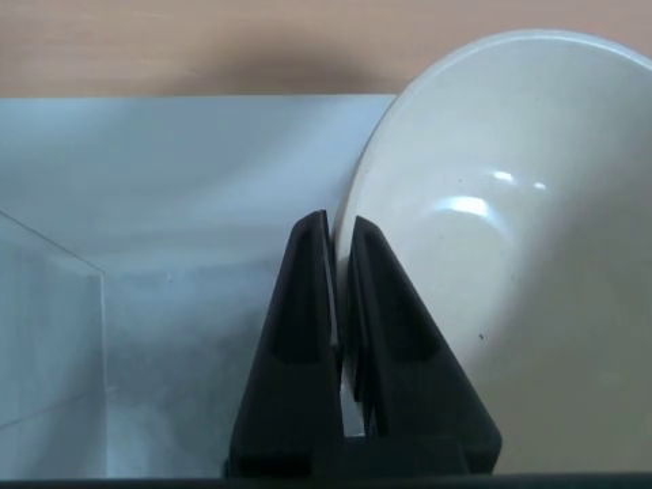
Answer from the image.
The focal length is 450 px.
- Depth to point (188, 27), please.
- about 21.7 centimeters
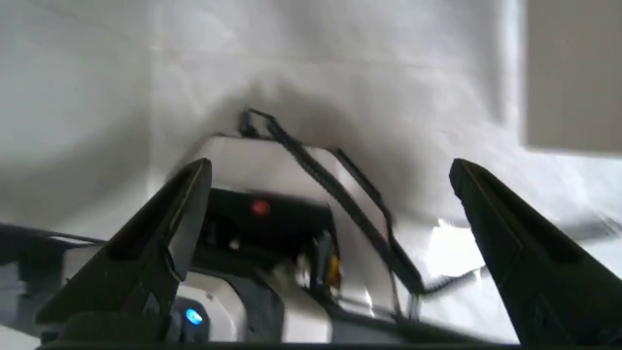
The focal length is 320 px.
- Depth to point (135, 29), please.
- about 78.7 centimeters
